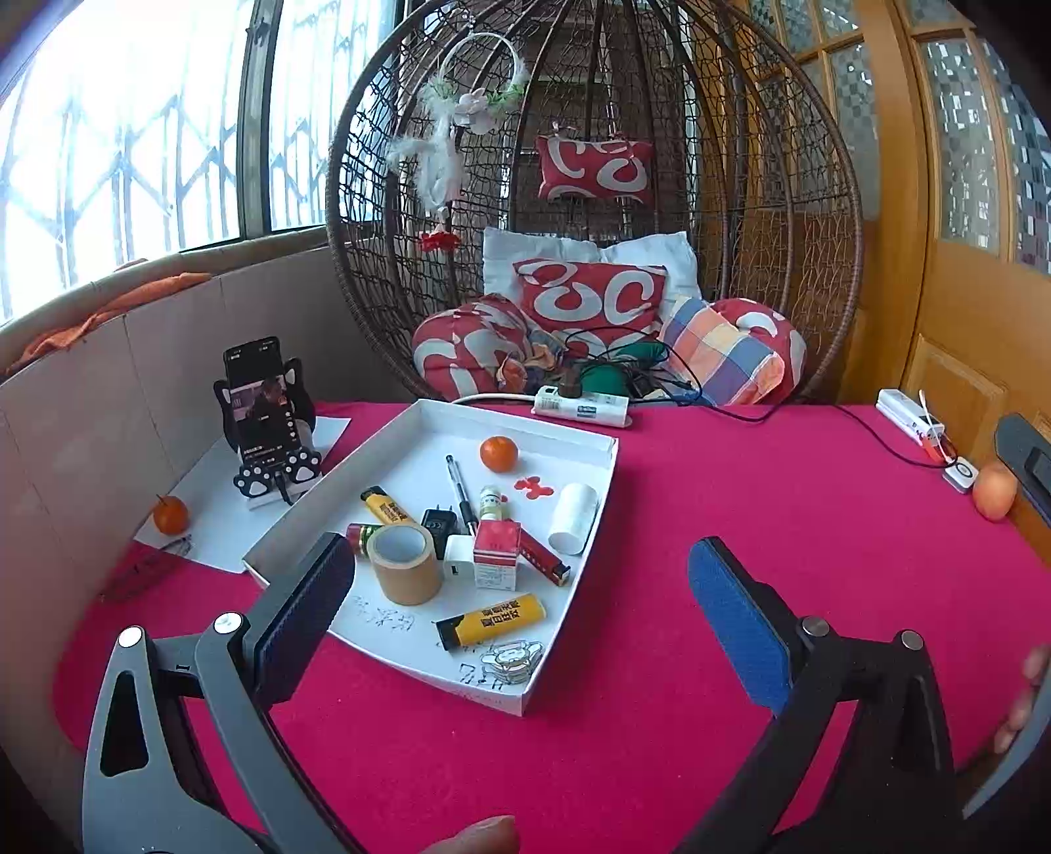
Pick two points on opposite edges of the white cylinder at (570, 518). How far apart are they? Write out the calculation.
Real span ≈ 3.6 cm
Edge pixels: (553, 513), (593, 525)
Apparent span = sqrt((593 - 553)^2 + (525 - 513)^2) = 42 px
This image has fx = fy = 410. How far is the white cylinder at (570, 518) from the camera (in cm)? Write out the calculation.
Depth = focal length * real span / apparent span = 410 * 3.6 / 42 = 35.1 cm
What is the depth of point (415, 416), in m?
0.49
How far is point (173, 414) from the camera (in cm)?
38.5
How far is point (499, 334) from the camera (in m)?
0.70
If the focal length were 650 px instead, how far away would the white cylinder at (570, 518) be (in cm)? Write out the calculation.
Depth = focal length * real span / apparent span = 650 * 3.6 / 42 = 55.7 cm
